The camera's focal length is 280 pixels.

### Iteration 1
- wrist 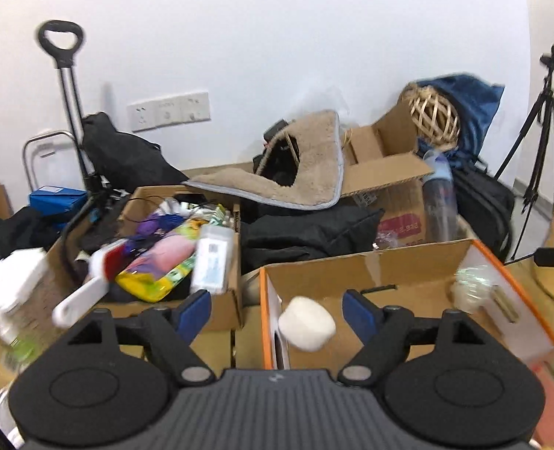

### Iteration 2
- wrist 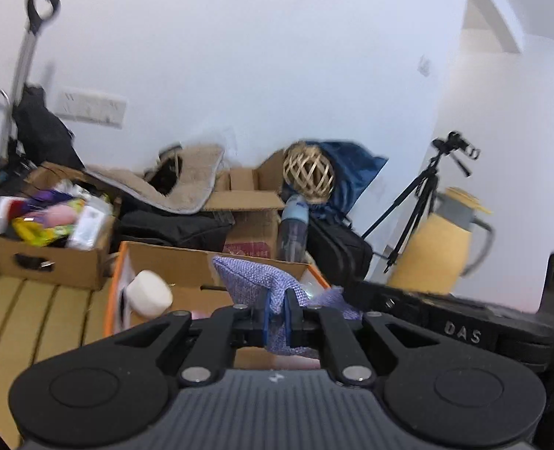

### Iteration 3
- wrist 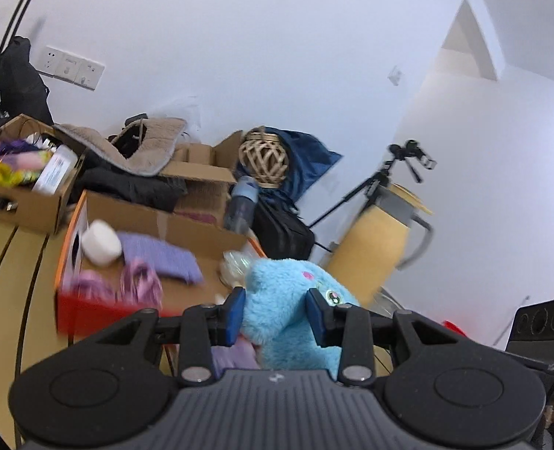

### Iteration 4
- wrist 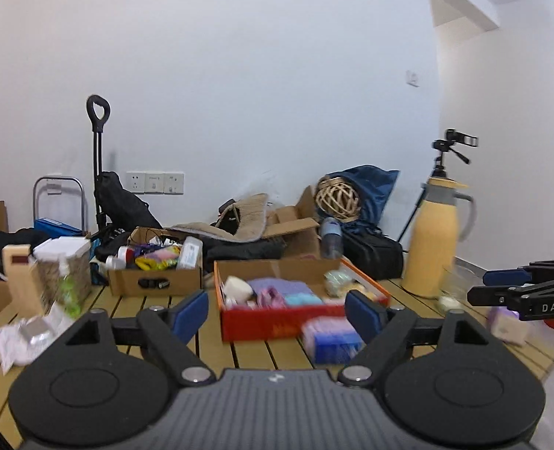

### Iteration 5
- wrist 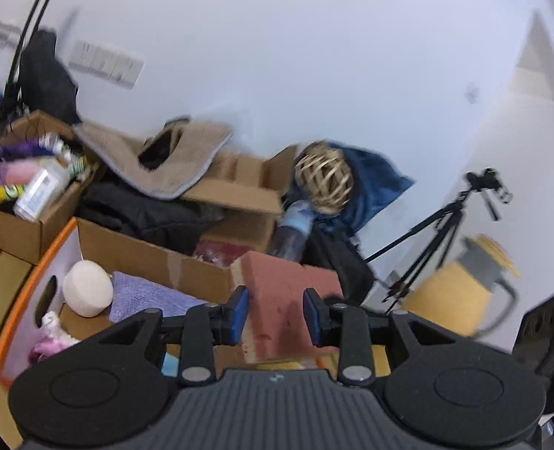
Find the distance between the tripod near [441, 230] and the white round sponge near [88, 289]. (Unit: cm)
101.6 cm

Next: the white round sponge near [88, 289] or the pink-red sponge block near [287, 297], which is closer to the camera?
The pink-red sponge block

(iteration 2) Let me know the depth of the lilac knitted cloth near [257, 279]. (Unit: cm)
15.9 cm

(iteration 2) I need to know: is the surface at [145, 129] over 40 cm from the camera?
Yes

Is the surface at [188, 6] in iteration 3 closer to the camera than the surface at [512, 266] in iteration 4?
Yes

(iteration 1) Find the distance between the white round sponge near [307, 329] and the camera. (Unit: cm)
27.5 cm

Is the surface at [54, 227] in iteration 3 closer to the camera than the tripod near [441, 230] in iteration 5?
Yes

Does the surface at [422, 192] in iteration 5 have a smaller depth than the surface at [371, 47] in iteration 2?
No

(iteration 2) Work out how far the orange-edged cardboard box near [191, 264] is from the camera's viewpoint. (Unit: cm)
41.6 cm

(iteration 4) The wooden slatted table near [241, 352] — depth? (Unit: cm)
40.9 cm

